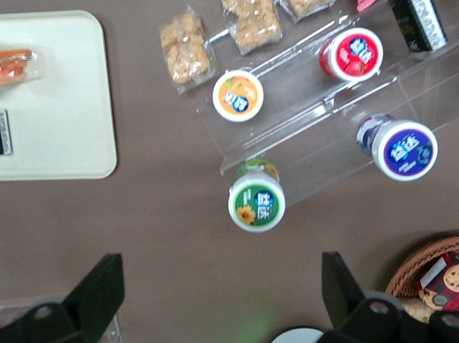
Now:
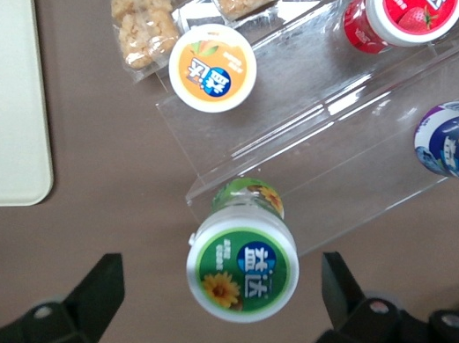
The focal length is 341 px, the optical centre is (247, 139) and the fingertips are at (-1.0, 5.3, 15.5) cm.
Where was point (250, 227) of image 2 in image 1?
[261, 182]
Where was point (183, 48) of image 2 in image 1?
[221, 84]
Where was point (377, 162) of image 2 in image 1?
[336, 149]
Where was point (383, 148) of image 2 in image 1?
[339, 141]
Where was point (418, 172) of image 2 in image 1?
[360, 155]
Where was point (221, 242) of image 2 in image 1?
[246, 190]
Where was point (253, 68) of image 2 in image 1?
[261, 95]
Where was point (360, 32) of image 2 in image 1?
[328, 67]
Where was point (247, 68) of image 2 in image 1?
[257, 95]
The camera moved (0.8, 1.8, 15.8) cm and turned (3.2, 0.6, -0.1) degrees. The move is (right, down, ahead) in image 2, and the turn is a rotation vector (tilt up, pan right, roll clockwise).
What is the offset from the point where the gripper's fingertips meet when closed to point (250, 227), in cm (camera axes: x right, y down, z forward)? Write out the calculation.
In image 1: (261, 182)
Lens distortion: small
Corrected for the turn = (261, 182) rotated by (-3.2, -0.6, 0.1) degrees = (257, 202)
Shift in y = 202 - 227 = -25 px
Pixels from centre = 202 - 139 = 63 px
Depth = (focal length · move down - pixels from centre · move ahead) / shift = (341 · 1.8 - 63 · 15.8) / (-25) = (613.8 - 995.4) / (-25) = -381.6 / (-25) = 15.3 cm
Right of the camera = (x - centre x) · depth / focal length = (250 - 247) · 15.3 / 341 = 0.1 cm
Down from the camera = (y - centre y) · depth / focal length = (227 - 139) · 15.3 / 341 = 3.9 cm
Offset = (right, down, depth) - fingertips = (0.1, 3.9, 15.3) - (-1.0, 5.3, 15.5) = (1.1, -1.4, -0.2) cm
Would closing now pinch that exact spot? maybe
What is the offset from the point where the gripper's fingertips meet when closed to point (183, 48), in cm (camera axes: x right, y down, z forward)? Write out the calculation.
In image 1: (221, 84)
Lens distortion: small
Corrected for the turn = (221, 84) rotated by (-3.2, -0.6, 0.1) degrees = (218, 103)
Shift in y = 103 - 48 = 55 px
Pixels from centre = 103 - 139 = -36 px
Depth = (focal length · move down - pixels from centre · move ahead) / shift = (341 · 1.8 - (-36) · 15.8) / 55 = (613.8 - (-568.8)) / 55 = 1182.6 / 55 = 21.5 cm
Right of the camera = (x - centre x) · depth / focal length = (183 - 247) · 21.5 / 341 = -4.0 cm
Down from the camera = (y - centre y) · depth / focal length = (48 - 139) · 21.5 / 341 = -5.7 cm
Offset = (right, down, depth) - fingertips = (-4.0, -5.7, 21.5) - (-1.0, 5.3, 15.5) = (-3.0, -11.0, 6.0) cm
Would closing now pinch that exact spot? no
